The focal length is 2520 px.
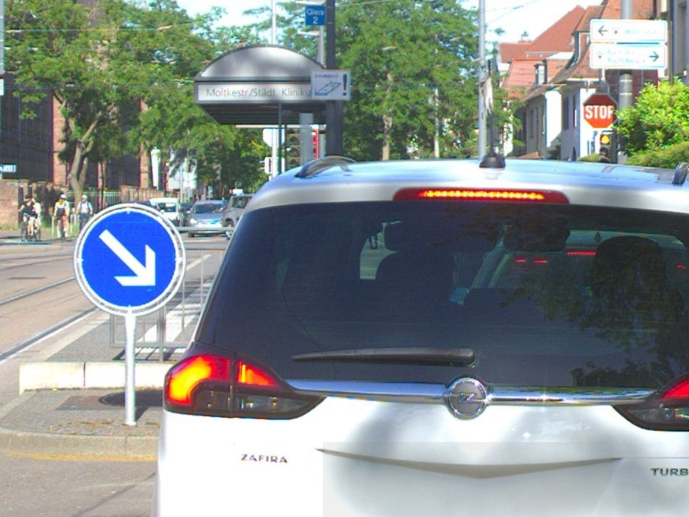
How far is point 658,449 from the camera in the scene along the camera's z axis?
6.22 metres

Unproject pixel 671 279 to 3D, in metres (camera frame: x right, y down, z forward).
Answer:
(0.84, 0.05, 6.42)

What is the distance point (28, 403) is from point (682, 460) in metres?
12.7

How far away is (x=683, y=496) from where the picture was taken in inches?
244

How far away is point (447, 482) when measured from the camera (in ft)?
20.9

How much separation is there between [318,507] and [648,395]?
0.87m

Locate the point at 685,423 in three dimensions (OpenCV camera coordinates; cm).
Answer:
(85, 41, 627)

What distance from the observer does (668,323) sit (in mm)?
6274

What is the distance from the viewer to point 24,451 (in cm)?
1477

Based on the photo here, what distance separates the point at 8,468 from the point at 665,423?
863 centimetres

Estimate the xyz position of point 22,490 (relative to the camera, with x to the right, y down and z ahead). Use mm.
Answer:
(-1659, 1187, 13086)

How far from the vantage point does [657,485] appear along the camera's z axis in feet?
20.4

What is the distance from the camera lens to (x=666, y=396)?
20.4ft

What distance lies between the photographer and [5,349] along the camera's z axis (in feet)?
82.1

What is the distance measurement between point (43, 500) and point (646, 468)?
691cm

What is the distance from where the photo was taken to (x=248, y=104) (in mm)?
32821
